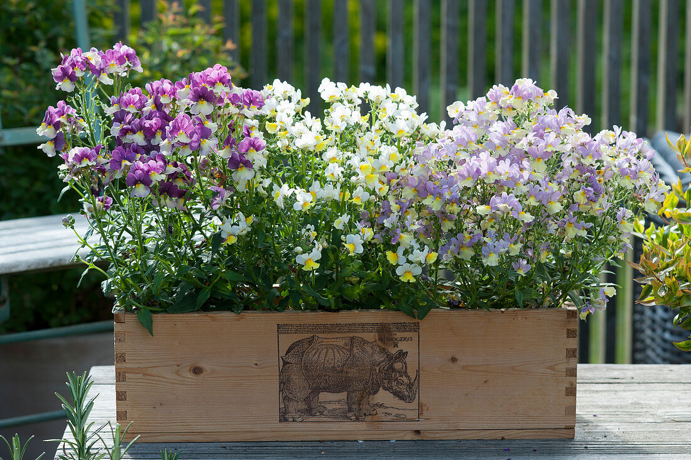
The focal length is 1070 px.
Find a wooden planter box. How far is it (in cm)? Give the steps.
Pixel: (346, 377)
Edges: (118, 377), (574, 373)
Size in pixels = √((574 - 118)² + (377 - 373)²) = 456 px
True size ≈ 49.0 cm
Depth = focal length · true size / size in pixels = 1070 · 49.0 / 456 = 115.0 cm
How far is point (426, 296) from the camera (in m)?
1.130
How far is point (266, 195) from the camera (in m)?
1.116
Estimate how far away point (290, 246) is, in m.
1.130
